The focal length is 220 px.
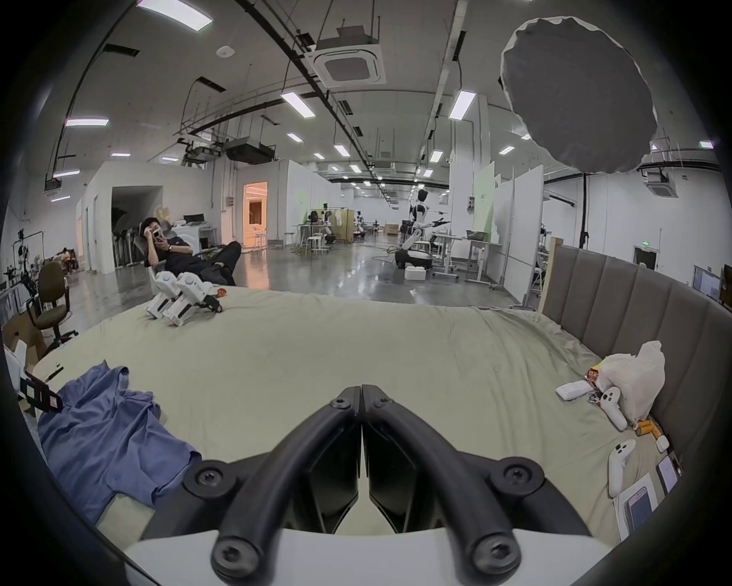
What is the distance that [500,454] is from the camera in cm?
25.3

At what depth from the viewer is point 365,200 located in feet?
22.843

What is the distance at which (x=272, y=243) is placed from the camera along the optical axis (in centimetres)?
656.4

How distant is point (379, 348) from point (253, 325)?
1.385 feet

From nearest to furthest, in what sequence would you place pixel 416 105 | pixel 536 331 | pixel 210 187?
pixel 536 331, pixel 416 105, pixel 210 187

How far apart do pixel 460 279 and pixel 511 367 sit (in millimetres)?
3362

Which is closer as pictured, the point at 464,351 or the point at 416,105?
the point at 464,351

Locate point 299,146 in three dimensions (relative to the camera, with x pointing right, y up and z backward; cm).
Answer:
(-231.8, 509.0, -616.9)

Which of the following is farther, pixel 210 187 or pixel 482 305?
pixel 210 187

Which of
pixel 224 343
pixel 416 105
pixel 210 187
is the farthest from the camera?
pixel 210 187

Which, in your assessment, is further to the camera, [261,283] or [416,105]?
[416,105]

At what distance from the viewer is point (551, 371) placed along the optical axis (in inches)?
17.33

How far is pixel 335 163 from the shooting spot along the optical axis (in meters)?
6.806

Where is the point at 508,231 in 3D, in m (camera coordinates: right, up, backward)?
(2.197, 0.965, -2.805)

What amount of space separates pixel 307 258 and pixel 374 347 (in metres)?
4.642

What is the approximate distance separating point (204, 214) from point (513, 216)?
8286mm

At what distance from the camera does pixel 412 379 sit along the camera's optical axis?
18.30 inches

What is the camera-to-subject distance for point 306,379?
17.62 inches

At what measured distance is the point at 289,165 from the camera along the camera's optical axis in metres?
5.863

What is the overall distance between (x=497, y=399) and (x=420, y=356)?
23.5cm

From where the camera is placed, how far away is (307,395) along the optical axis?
1.308 feet

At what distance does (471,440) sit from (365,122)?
7914mm

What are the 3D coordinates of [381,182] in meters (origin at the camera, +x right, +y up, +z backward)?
(0.519, 3.744, -6.687)
